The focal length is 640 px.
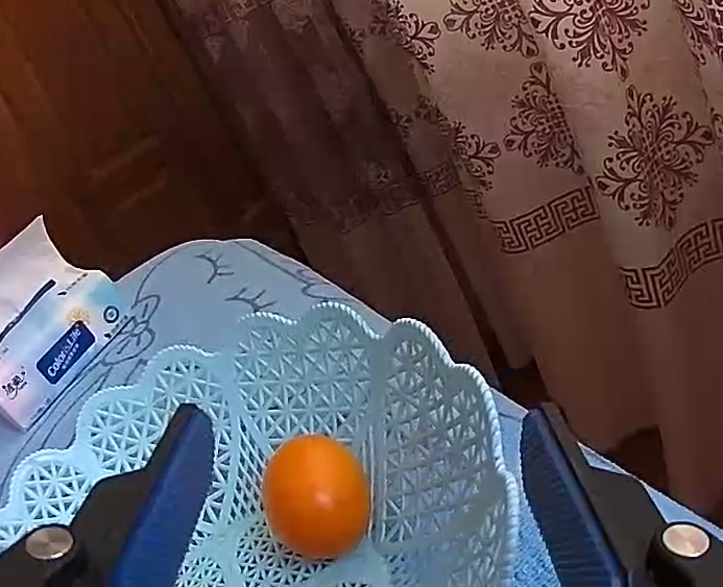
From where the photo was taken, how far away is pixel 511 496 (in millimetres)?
135

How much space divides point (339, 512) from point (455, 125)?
2.010 ft

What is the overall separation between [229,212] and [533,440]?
137.1 cm

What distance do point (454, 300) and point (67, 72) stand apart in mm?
940

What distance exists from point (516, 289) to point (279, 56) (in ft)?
1.70

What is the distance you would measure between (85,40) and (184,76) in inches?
9.42

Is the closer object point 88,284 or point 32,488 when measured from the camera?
point 32,488

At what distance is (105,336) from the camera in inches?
17.51

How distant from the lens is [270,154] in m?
1.11

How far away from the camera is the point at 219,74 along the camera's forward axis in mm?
1096

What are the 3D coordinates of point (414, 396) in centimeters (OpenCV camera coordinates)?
(1.7, 3.4, 21.0)

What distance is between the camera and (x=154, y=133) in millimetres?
1324

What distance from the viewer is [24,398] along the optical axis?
1.301ft

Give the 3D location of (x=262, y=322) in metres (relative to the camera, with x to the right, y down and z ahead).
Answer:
(-0.040, 0.012, 0.256)

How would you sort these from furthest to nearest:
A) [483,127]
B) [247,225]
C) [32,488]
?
1. [247,225]
2. [483,127]
3. [32,488]

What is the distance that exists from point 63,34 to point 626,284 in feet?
3.97

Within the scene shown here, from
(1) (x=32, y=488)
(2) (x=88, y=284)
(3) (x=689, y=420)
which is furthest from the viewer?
(3) (x=689, y=420)

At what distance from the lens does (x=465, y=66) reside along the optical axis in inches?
27.40

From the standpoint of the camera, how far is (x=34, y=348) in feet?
1.33

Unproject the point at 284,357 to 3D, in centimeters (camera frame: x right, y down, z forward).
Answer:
(-3.1, 2.6, 25.5)

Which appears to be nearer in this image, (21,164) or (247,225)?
(21,164)

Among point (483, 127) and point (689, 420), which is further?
point (483, 127)

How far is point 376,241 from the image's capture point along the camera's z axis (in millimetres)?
1111
